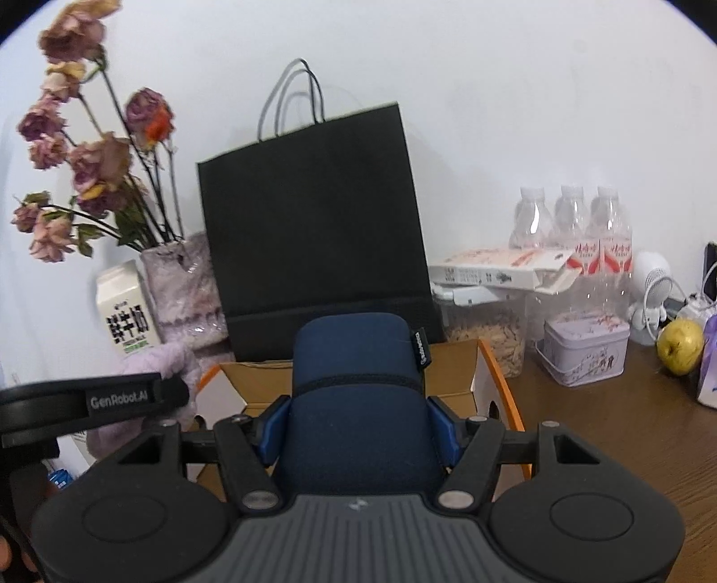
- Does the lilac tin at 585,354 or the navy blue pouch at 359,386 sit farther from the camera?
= lilac tin
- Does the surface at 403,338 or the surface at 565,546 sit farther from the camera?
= surface at 403,338
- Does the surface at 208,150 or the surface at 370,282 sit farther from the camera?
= surface at 208,150
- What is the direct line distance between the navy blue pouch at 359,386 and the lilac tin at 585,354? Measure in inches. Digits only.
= 12.5
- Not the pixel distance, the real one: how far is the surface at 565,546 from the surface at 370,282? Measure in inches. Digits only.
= 12.6
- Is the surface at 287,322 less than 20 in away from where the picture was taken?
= yes
